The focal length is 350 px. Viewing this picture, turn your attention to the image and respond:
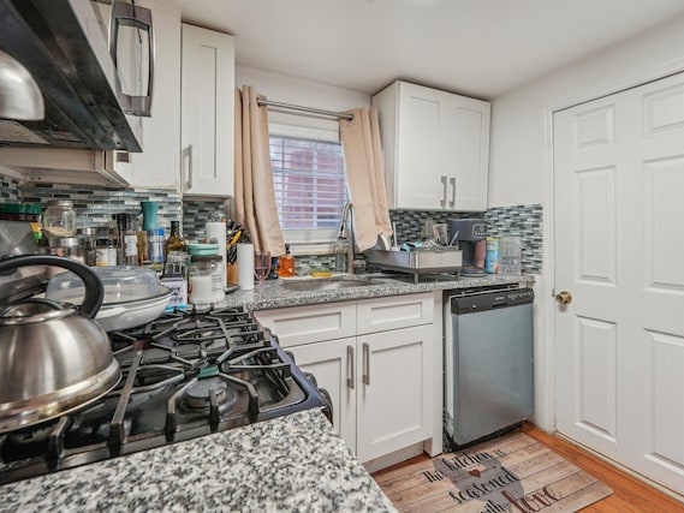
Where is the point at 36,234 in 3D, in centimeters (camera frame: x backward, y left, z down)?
(-119, 100, -7)

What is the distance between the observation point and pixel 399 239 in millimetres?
2541

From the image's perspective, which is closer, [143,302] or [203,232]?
[143,302]

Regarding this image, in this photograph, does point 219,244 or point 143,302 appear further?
point 219,244

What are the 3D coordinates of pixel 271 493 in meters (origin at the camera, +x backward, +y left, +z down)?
(-0.37, 0.07, 0.25)

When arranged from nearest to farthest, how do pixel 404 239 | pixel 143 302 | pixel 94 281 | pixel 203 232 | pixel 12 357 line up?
pixel 12 357 → pixel 94 281 → pixel 143 302 → pixel 203 232 → pixel 404 239

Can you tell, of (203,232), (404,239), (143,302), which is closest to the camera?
(143,302)

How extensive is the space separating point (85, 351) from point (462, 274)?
2.07 meters

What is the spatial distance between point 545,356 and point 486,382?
49 centimetres

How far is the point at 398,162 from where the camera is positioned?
2214 millimetres

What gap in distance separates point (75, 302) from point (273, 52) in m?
1.61

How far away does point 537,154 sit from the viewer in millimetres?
2143

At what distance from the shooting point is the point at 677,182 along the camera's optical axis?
1544mm

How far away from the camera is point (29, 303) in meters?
0.56

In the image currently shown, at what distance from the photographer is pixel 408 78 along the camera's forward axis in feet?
7.18

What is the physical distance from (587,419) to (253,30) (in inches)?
107

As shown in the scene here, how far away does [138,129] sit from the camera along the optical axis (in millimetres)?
1159

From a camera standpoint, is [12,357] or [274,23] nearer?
[12,357]

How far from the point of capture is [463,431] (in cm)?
186

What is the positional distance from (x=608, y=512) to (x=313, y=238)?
2030 mm

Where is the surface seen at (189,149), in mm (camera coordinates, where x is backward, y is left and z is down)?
(-1656, 704, -496)

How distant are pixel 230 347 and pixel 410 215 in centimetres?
197

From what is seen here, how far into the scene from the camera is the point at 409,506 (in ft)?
5.12
